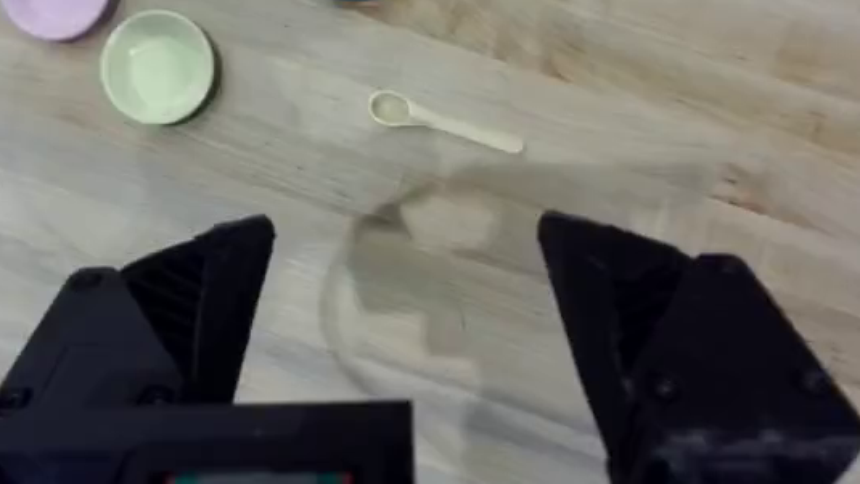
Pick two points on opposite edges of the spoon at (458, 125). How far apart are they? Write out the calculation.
True size ≈ 11.0 cm
Edge pixels: (369, 103), (523, 142)
Size in the image = sqrt((523 - 369)^2 + (142 - 103)^2) = 159 px
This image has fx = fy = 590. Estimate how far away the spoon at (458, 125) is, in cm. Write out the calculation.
Depth = focal length * true size / size in the image = 590 * 11.0 / 159 = 40.8 cm
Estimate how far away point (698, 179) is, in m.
0.403
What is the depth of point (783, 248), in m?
0.400
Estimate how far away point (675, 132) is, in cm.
40.3
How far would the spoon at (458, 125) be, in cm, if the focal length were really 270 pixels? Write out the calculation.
Depth = focal length * true size / size in the image = 270 * 11.0 / 159 = 18.7 cm
